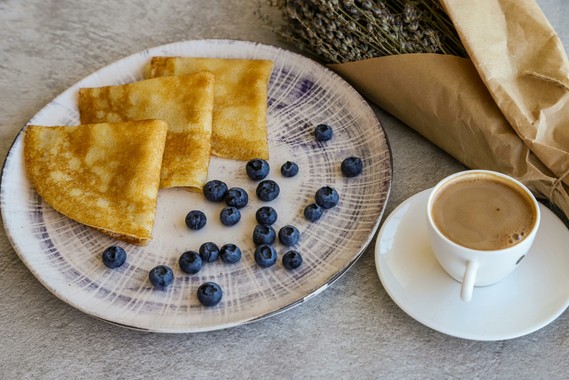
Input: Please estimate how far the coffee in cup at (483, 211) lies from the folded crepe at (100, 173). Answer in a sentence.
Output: The coffee in cup at (483, 211) and the folded crepe at (100, 173) sit about 29.2 centimeters from each other.
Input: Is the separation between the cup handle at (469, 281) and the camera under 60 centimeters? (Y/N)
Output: Y
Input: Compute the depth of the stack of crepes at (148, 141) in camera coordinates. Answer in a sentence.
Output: The stack of crepes at (148, 141) is at a depth of 55.0 centimeters.
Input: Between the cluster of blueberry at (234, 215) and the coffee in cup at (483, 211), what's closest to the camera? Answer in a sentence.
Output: Comparing the cluster of blueberry at (234, 215) with the coffee in cup at (483, 211), the nearer to the camera is the coffee in cup.
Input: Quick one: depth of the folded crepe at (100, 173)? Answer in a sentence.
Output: The folded crepe at (100, 173) appears at a camera distance of 55.2 centimeters.
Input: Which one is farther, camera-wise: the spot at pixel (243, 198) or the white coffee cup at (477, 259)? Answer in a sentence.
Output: Looking at the spot at pixel (243, 198) and the white coffee cup at (477, 259), the one further back is the spot at pixel (243, 198).
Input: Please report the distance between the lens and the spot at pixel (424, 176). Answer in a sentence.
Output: From the lens, the spot at pixel (424, 176) is about 55.7 centimeters away.
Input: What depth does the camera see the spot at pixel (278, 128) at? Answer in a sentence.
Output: From the viewpoint of this photo, the spot at pixel (278, 128) is 59.1 centimeters away.
